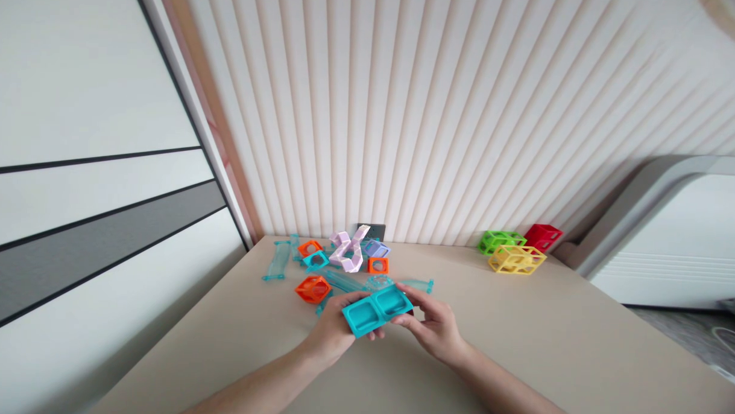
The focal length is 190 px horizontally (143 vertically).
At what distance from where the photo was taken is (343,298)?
307mm

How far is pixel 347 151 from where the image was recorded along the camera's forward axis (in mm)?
441

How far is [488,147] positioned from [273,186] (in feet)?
1.830

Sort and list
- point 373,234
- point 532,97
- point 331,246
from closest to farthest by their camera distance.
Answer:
point 532,97
point 331,246
point 373,234

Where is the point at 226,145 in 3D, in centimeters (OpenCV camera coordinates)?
(-34.7, -20.1, 44.2)

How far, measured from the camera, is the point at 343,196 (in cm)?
53.0

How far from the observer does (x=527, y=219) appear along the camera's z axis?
1.844 feet

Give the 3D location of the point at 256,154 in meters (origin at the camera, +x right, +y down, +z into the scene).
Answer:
(-0.278, -0.174, 0.453)

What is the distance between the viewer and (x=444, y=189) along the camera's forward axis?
1.641 ft

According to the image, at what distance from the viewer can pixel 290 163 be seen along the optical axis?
0.470 m

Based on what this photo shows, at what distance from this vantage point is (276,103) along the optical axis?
377 millimetres

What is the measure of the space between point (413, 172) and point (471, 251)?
394 mm

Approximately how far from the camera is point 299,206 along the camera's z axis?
56.2 centimetres

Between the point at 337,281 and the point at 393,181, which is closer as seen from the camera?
the point at 337,281

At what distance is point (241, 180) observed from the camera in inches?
20.13

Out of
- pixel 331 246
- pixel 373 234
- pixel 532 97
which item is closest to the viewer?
pixel 532 97

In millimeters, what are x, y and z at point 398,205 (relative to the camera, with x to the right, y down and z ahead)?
(88, -8, 543)

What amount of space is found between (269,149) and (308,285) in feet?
1.389

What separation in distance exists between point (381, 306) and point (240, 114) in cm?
55.7

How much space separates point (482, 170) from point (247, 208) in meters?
0.683

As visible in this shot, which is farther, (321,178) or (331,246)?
(331,246)

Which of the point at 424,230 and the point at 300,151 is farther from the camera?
the point at 424,230

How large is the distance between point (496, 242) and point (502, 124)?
420 mm
